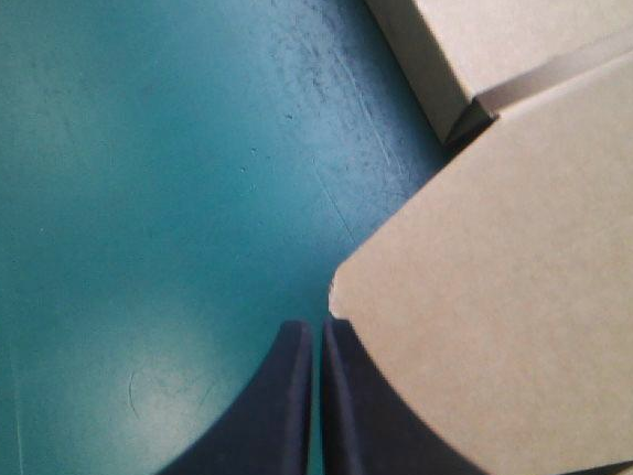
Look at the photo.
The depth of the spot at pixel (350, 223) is 32.6 cm.
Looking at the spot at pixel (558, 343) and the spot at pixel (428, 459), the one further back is the spot at pixel (558, 343).
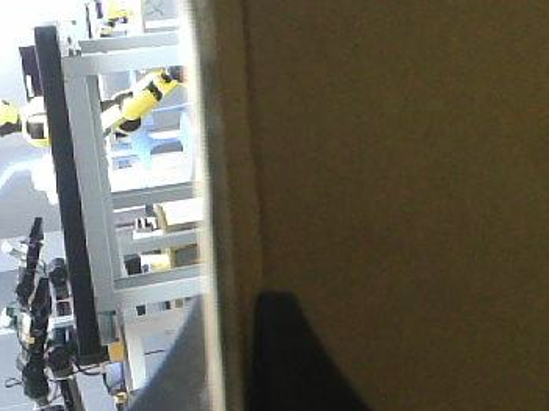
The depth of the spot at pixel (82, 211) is 208.9 cm.
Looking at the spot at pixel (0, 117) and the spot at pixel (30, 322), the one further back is the spot at pixel (0, 117).
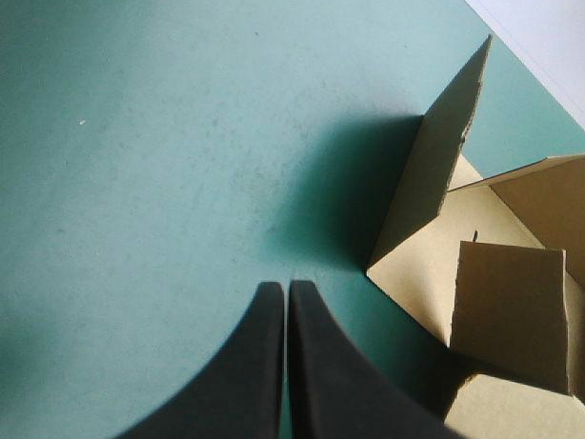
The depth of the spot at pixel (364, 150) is 39.9 cm.
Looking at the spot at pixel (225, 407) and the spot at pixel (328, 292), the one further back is the spot at pixel (328, 292).
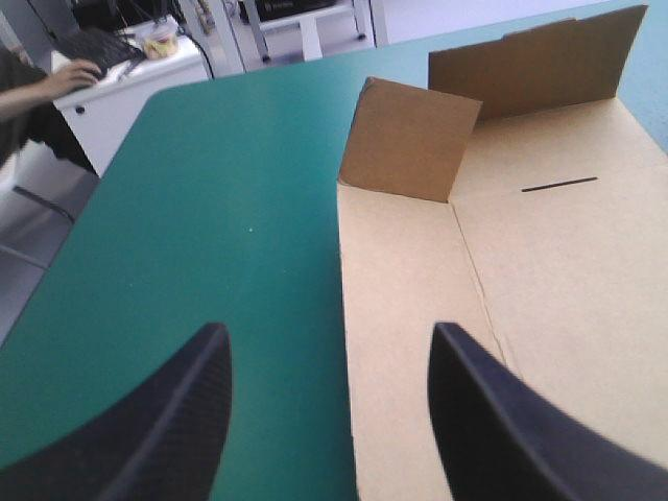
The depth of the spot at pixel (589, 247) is 36.9 cm.
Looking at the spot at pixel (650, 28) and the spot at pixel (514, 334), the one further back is the spot at pixel (650, 28).
